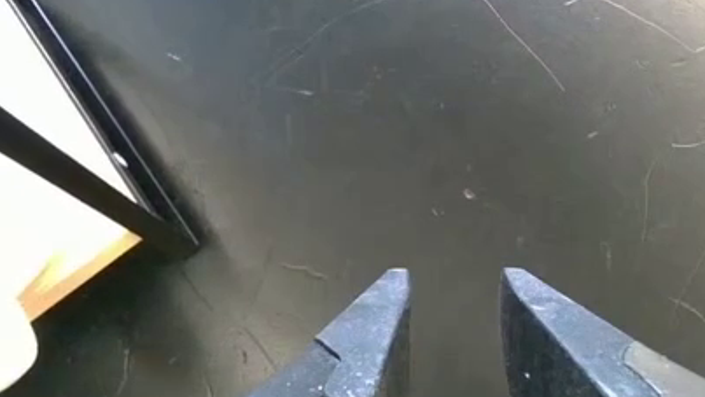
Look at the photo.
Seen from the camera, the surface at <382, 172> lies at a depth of 278 mm.
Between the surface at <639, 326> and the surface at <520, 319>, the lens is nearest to the surface at <520, 319>.
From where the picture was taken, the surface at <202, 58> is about 323 mm away.
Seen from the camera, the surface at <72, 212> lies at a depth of 246 mm.
